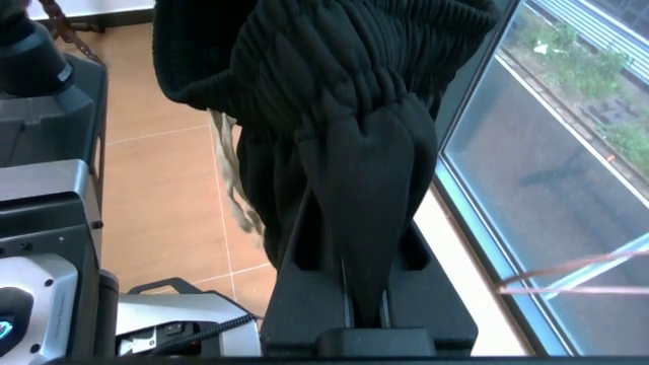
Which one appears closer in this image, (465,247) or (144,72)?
(465,247)

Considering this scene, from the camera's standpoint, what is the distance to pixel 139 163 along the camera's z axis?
1.542 metres

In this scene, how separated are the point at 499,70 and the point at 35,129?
1274 millimetres

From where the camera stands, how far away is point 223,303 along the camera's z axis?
95.1 cm

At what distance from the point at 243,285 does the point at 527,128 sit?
114.2 centimetres

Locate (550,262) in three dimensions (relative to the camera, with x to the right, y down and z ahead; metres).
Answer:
(0.805, 0.277, 1.142)

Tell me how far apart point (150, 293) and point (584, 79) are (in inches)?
54.47

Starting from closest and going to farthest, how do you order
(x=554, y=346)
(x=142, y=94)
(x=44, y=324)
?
(x=44, y=324) < (x=554, y=346) < (x=142, y=94)

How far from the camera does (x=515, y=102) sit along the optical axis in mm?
1111

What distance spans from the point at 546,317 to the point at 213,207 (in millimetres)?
1314

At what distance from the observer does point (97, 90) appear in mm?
484

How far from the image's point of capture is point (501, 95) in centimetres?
116.5

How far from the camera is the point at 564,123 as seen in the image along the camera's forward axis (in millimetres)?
956

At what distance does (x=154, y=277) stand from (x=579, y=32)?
1554 millimetres

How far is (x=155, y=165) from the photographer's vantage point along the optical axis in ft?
5.025

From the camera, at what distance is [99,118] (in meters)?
0.469

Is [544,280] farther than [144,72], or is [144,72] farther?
[144,72]

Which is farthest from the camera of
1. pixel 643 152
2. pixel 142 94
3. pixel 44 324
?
pixel 142 94

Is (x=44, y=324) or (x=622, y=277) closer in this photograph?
(x=44, y=324)

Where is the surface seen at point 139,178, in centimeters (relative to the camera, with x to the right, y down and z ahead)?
(-83.7, -2.2, 149.0)

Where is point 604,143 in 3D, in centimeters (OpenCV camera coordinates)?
(75.2, -10.7, 85.7)

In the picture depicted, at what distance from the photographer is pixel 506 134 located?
1.193m

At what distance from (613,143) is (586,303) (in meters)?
0.536
